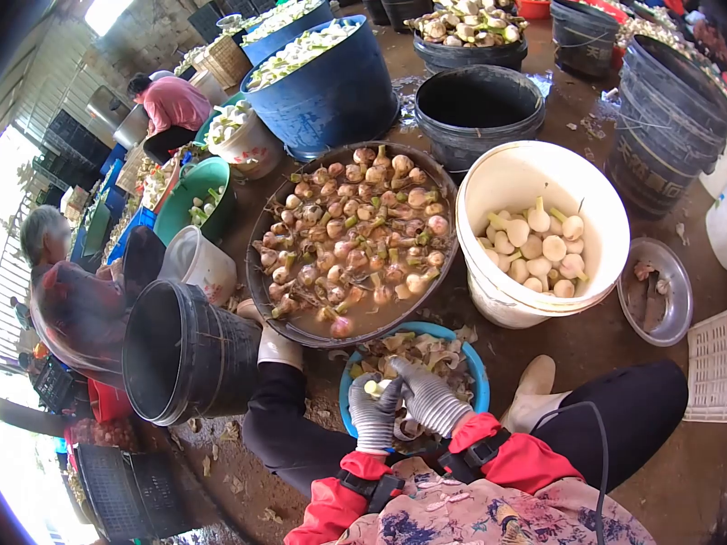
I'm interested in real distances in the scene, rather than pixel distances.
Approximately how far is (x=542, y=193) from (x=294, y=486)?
832mm

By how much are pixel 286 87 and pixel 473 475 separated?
1.087 m

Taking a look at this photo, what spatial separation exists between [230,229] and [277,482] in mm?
1091

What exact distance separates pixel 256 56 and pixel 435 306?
165.3 centimetres

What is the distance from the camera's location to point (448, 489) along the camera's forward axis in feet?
0.955

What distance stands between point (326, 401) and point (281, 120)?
973mm

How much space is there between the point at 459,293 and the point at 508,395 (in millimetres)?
310

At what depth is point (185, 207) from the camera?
135.0 cm

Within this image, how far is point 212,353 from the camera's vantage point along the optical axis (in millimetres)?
552

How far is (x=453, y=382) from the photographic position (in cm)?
58.7

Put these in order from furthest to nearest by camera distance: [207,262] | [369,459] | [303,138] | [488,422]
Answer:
[303,138] → [207,262] → [369,459] → [488,422]

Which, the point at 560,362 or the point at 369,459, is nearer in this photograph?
the point at 369,459

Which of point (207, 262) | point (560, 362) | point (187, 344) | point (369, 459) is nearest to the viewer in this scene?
point (369, 459)

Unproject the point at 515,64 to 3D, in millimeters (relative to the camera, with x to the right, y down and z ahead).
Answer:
(432, -625, 570)

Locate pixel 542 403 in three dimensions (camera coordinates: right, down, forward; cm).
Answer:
(34.7, 25.6, 42.5)

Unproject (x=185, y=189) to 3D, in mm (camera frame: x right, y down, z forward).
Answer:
(-1049, -487, 1364)

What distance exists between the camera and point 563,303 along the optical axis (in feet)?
1.083

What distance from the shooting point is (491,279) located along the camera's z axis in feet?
1.260

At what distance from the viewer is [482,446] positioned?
31.1 centimetres

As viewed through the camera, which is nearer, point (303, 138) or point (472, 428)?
point (472, 428)

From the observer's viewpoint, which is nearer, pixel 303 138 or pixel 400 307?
pixel 400 307

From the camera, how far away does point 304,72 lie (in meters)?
0.701

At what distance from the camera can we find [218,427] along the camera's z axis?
861 mm
